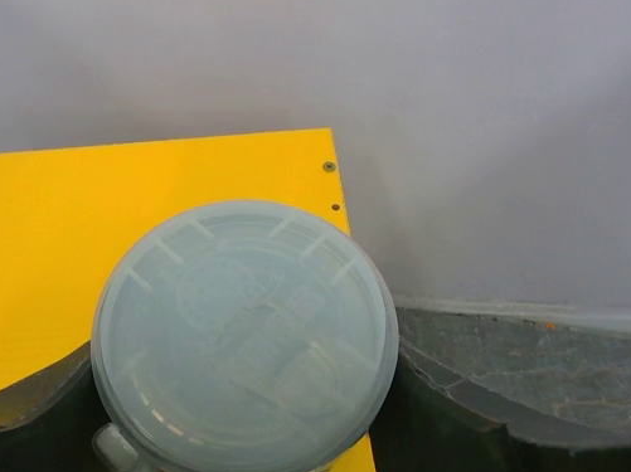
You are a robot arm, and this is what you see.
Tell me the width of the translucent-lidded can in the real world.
66 millimetres
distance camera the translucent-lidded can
105 millimetres
